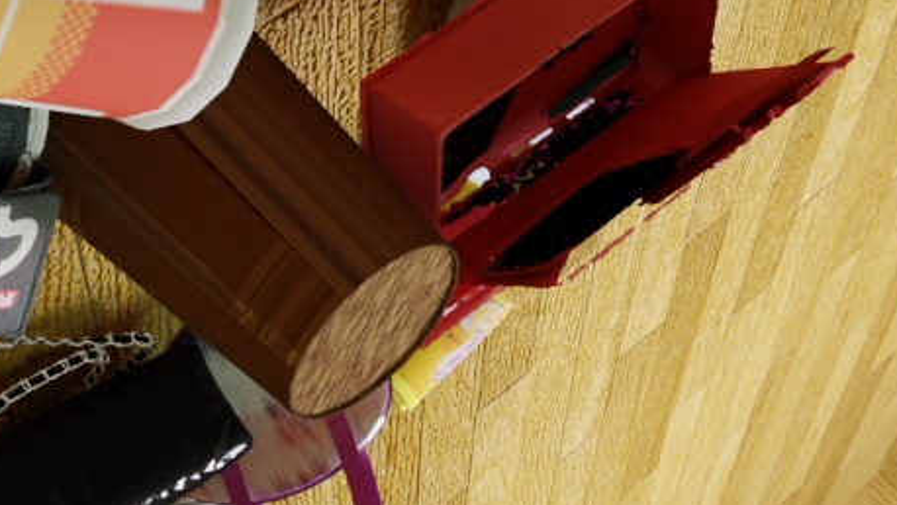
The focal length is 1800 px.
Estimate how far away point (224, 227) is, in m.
0.75
